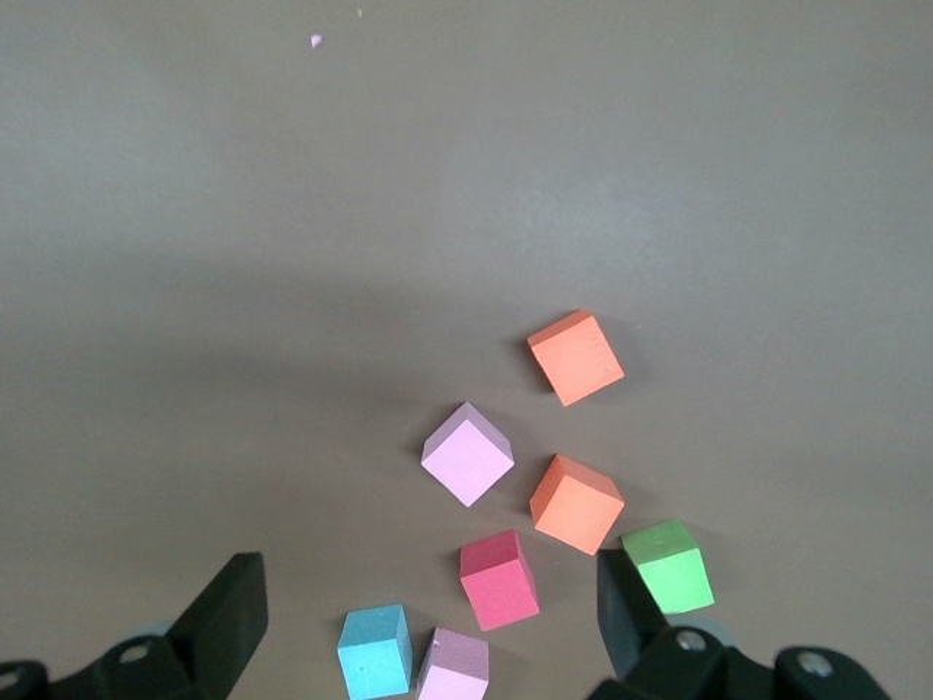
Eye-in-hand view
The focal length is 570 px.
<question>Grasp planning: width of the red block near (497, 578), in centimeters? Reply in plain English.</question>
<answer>From the image, the width of the red block near (497, 578) is estimated at 6.5 centimeters.</answer>
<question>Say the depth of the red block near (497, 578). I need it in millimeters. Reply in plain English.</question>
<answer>In camera coordinates, the red block near (497, 578) has a depth of 528 millimeters.</answer>
